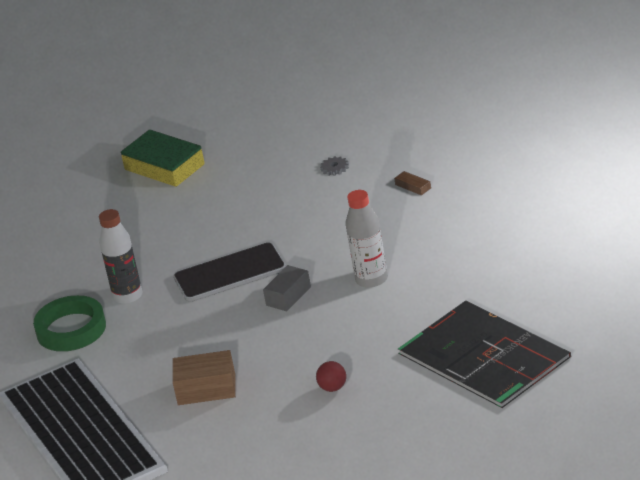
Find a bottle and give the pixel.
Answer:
(119, 258)

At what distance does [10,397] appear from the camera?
377.5 centimetres

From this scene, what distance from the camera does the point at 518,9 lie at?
447.0cm

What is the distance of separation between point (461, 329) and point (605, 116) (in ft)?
1.88

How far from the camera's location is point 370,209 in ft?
12.57

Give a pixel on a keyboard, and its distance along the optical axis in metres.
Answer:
(80, 427), 3.695 metres

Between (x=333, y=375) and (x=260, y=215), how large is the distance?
1.574 ft

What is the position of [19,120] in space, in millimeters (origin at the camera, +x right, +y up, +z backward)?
(-499, 199, -4417)

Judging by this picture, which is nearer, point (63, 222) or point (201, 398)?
point (201, 398)

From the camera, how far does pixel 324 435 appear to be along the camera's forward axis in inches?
142.76

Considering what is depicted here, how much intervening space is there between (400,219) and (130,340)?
0.46 metres

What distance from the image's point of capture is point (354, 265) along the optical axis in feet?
12.73

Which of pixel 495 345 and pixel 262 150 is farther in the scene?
pixel 262 150

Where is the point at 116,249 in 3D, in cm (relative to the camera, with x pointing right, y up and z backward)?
(-29.8, -1.4, -389.1)

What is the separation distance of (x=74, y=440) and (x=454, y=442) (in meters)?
0.53

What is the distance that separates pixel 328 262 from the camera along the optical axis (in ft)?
12.98

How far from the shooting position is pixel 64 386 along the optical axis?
12.392ft

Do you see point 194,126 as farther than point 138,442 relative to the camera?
Yes

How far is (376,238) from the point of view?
3.85m
